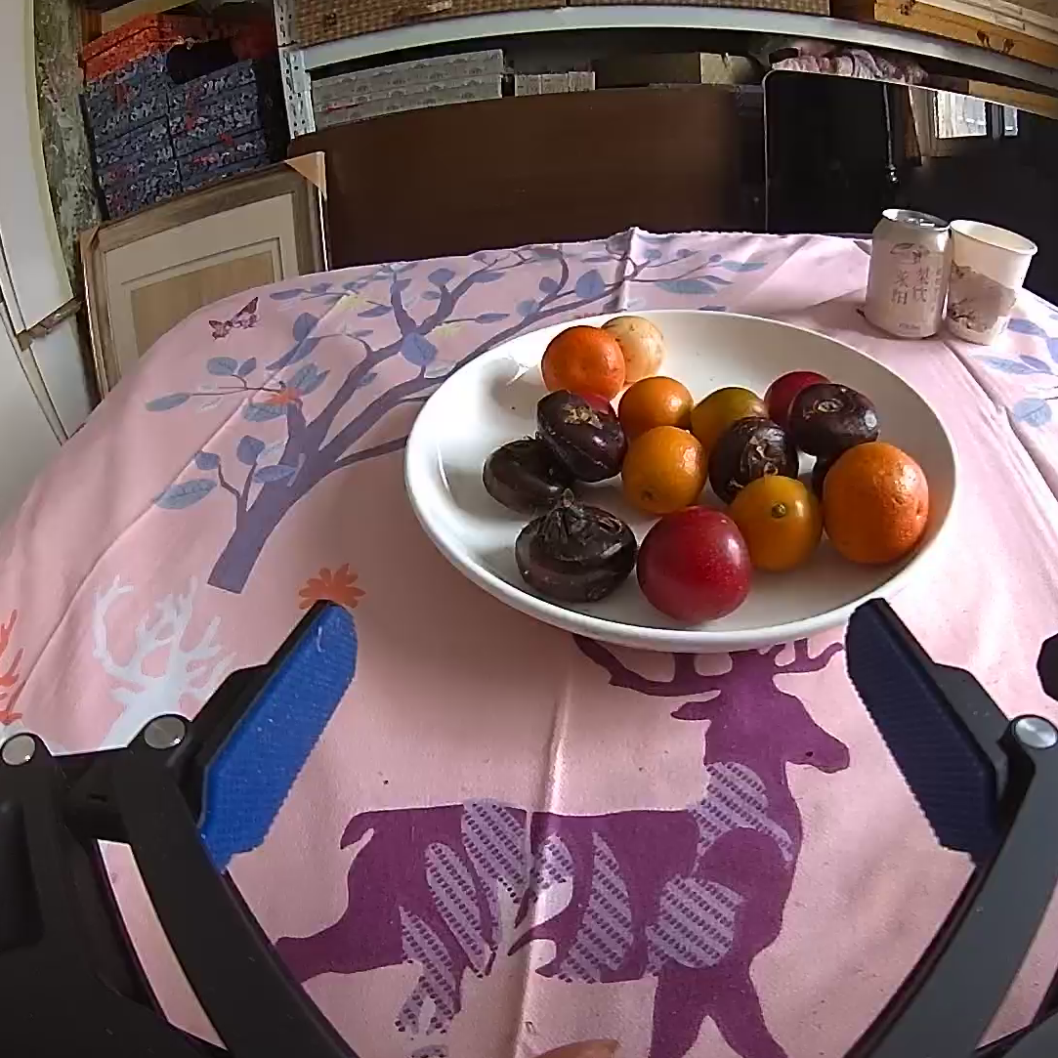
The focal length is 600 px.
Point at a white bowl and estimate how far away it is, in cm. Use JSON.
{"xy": [486, 407], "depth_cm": 32.4}
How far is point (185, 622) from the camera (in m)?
0.217
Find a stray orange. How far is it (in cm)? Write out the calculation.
Position in the image: (779, 518)
Endpoints: (759, 477), (800, 564)
Span in the image = sqrt((800 - 759)^2 + (564 - 477)^2) = 96 px
Actual span: about 3.6 cm
Depth = focal length * actual span / span in the image = 600 * 3.6 / 96 = 22.5 cm
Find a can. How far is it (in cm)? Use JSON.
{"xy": [909, 257], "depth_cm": 38.0}
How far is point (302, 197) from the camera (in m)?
0.992
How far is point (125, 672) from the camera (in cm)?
18.7
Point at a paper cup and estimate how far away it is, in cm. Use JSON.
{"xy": [990, 262], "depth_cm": 36.0}
